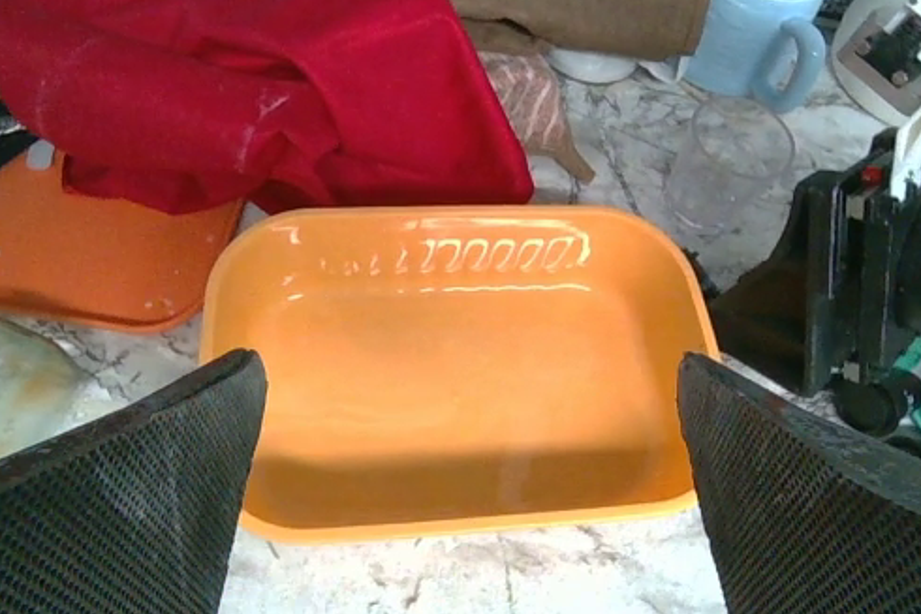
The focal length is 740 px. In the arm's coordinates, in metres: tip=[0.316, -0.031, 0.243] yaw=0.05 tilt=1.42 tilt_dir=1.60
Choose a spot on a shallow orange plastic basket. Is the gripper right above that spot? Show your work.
Shallow orange plastic basket: at (472, 361)
Where the gripper would land: (401, 543)
Gap right in the picture ~ 0.037 m
Gap up in the picture ~ 0.110 m
Picture right, in the arm's axes = (cos(yaw), sin(yaw)) = (cos(0.05), sin(0.05)) = (0.999, 0.050)
Picture up, in the arm's axes = (-sin(yaw), cos(yaw)) = (-0.050, 0.999)
Move = gap right * picture right + gap up * picture up = 0.037 * (0.999, 0.050) + 0.110 * (-0.050, 0.999) = (0.031, 0.112) m
New position = tip + move = (0.316, -0.031) + (0.031, 0.112) = (0.347, 0.081) m
Length of the move = sqrt(0.031**2 + 0.112**2) = 0.116 m
Lined up (within 0.02 m)? 0.116 >= 0.02, so no
